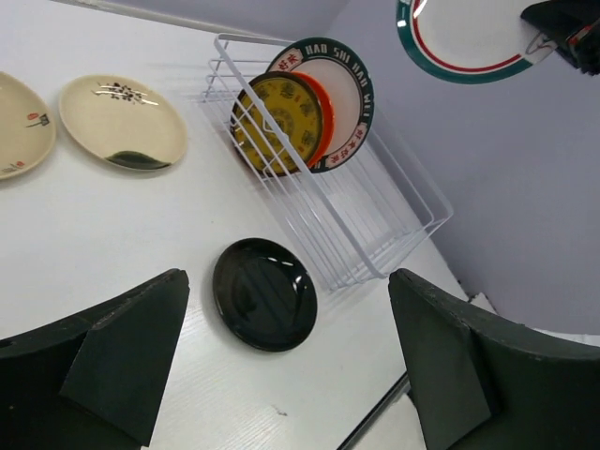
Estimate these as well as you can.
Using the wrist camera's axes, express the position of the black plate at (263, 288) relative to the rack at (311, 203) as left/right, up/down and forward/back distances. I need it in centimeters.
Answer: left by 6.4 cm, down by 11.8 cm, back by 15.2 cm
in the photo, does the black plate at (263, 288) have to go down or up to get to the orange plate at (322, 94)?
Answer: up
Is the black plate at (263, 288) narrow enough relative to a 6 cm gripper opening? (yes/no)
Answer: no
